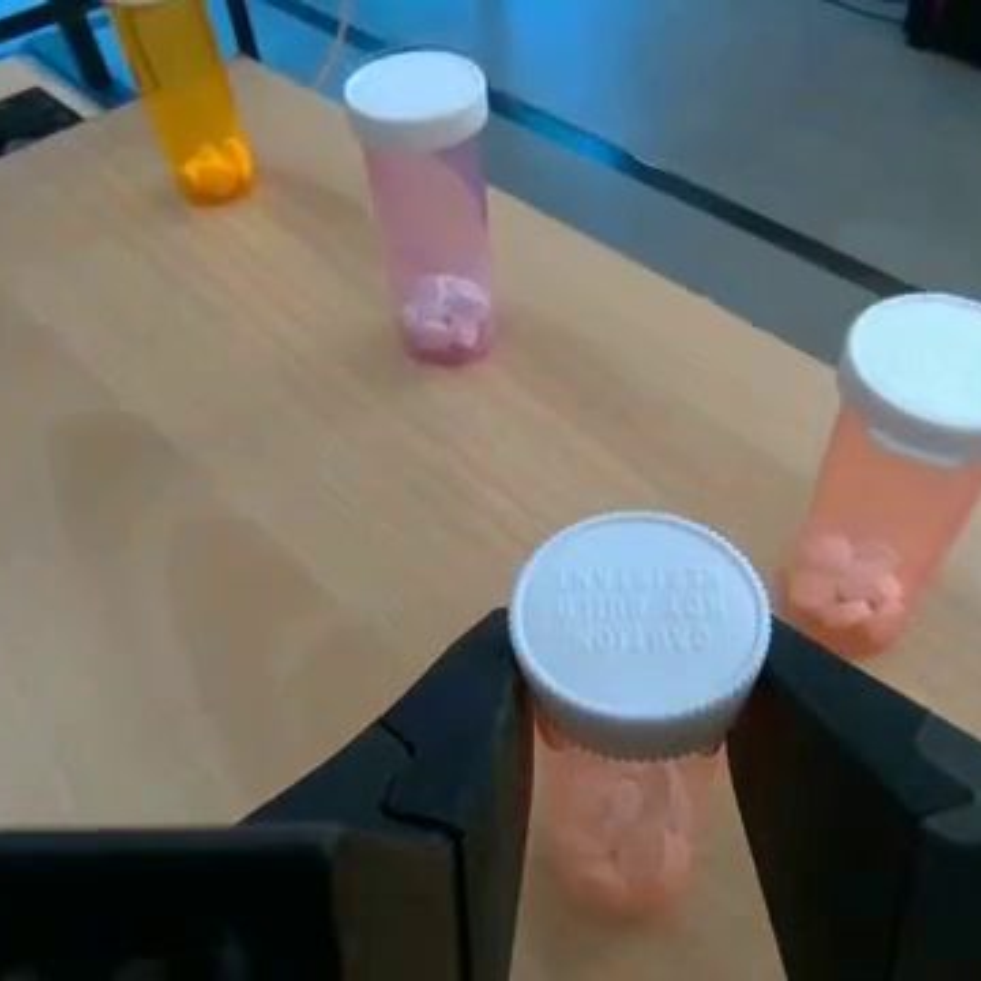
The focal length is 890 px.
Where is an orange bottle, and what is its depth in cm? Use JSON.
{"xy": [194, 99], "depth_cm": 22.8}
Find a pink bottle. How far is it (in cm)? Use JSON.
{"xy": [426, 203], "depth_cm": 17.5}
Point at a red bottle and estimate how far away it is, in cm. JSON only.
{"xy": [916, 478], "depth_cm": 11.9}
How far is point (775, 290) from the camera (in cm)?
172.9
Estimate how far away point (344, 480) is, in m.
0.18
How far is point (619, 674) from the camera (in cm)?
8.1
